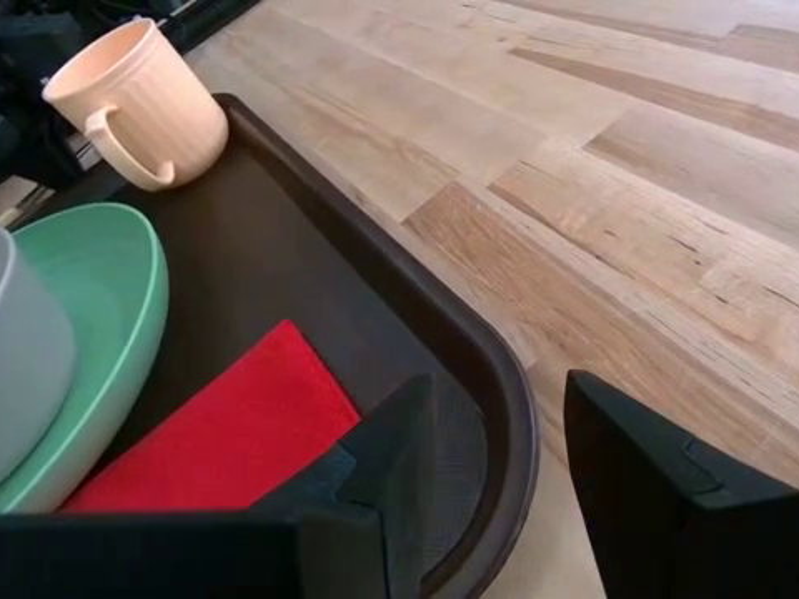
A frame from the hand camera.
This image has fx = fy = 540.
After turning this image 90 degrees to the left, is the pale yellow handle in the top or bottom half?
bottom
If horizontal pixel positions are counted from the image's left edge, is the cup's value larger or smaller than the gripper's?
smaller
